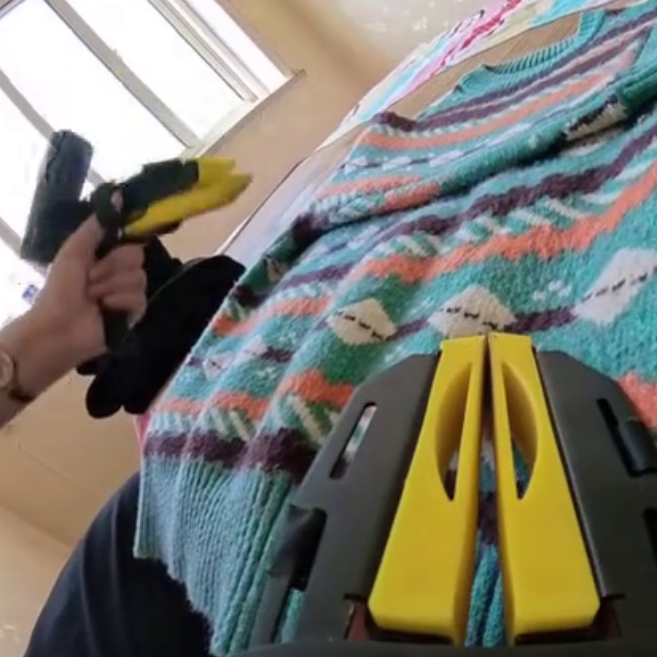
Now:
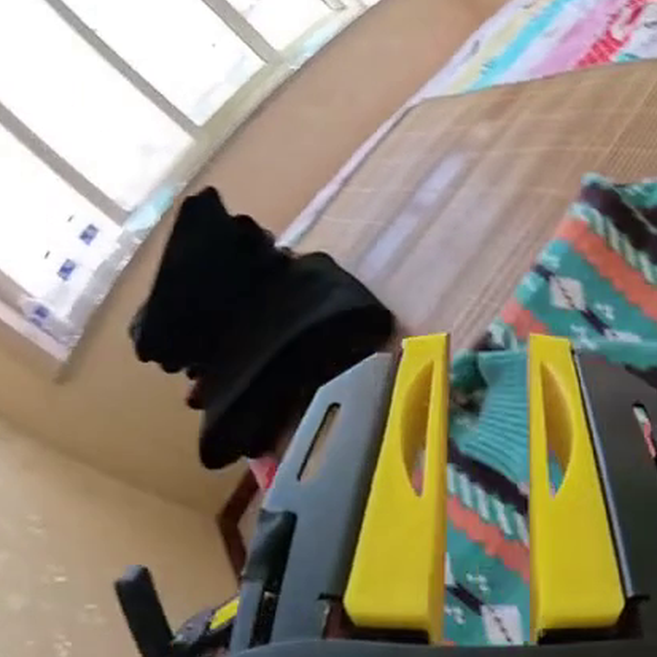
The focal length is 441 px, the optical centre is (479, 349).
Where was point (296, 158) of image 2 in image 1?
[212, 224]
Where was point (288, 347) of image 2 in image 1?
[163, 291]
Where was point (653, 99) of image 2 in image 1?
[450, 83]
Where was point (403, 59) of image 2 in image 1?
[304, 135]
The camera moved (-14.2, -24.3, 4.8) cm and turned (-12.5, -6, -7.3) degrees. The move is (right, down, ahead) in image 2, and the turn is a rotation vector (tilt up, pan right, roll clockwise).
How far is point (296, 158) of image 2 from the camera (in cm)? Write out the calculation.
Match in image 1: (212, 224)
Lens distortion: too large to triangulate
Estimated depth ≈ 132.1 cm
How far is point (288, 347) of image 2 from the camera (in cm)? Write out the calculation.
Match in image 1: (163, 291)
Lens distortion: too large to triangulate
Estimated depth ≈ 47.4 cm
